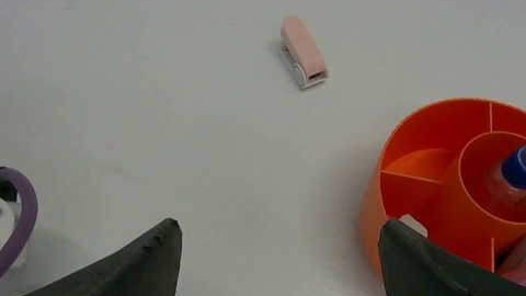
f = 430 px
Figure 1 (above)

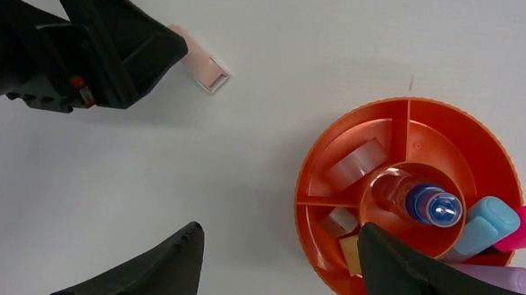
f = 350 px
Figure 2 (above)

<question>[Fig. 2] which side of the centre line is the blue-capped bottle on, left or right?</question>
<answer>Right.</answer>
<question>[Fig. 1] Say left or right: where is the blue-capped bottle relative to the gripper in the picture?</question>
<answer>Right.</answer>
